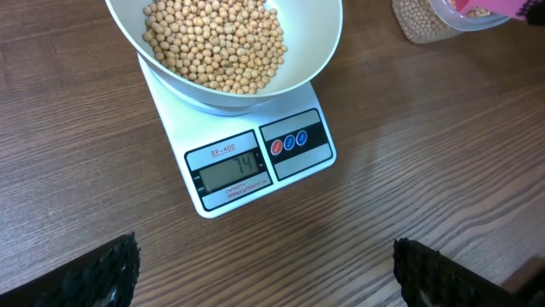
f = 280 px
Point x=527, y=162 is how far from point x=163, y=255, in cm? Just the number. 50.7
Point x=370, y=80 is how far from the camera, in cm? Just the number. 34.2
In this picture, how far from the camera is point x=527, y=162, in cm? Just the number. 40.6
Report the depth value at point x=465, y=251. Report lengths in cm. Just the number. 33.9
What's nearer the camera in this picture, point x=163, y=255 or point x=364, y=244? point x=163, y=255
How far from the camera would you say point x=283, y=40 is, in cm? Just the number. 26.5
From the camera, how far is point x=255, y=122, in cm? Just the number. 26.1
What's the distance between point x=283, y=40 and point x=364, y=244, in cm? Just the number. 22.7
